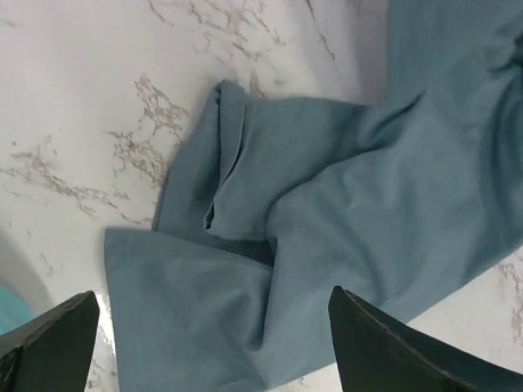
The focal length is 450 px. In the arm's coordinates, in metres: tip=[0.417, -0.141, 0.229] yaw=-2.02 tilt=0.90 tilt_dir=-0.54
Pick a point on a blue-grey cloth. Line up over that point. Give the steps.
Blue-grey cloth: pixel (294, 198)
Where the gripper would land: (185, 272)
Offset right in the picture ≈ 0.085 m
Offset up in the picture ≈ 0.058 m
Picture right, in the arm's axes = (cos(yaw), sin(yaw)) = (cos(-2.02), sin(-2.02)) = (-0.434, -0.901)
Picture up, in the arm's axes = (-sin(yaw), cos(yaw)) = (0.901, -0.434)
Move = offset right * picture right + offset up * picture up = 0.085 * (-0.434, -0.901) + 0.058 * (0.901, -0.434) = (0.015, -0.102) m
Target = tip + move = (0.417, -0.141) + (0.015, -0.102) = (0.432, -0.243) m
Length of the move = sqrt(0.015^2 + (-0.102)^2) = 0.103 m
Lined up before moving (within 0.02 m)? 0.103 >= 0.02, so no
